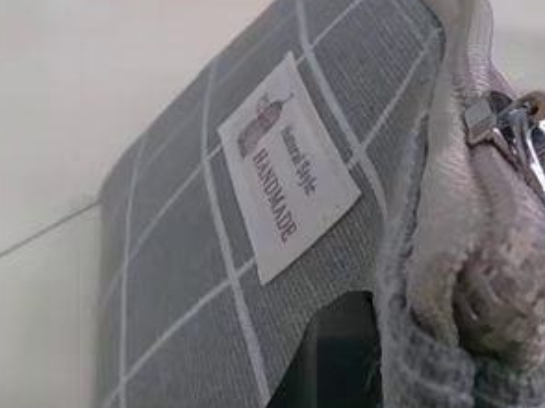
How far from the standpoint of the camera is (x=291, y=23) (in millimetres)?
191

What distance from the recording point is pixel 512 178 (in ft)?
0.230

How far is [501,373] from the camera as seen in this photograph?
58 mm

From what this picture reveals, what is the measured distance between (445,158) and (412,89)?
55mm

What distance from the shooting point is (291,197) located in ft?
0.479

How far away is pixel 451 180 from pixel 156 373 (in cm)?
10.0

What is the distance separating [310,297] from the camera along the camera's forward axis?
12.3 cm

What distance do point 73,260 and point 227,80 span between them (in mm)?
91

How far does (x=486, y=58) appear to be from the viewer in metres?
0.105

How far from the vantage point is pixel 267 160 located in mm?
163

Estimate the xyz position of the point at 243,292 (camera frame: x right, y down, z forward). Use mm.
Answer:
(-5, 17, 142)

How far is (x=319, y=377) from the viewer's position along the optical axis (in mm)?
68

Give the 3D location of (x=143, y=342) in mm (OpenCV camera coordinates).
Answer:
(-29, 32, 168)

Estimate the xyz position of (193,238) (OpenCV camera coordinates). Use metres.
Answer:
(-0.018, 0.008, 0.175)

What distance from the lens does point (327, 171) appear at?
14.0 cm

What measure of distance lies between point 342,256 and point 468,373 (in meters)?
0.064

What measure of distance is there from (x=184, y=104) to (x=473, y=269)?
0.599ft

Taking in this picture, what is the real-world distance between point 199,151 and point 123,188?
0.206ft
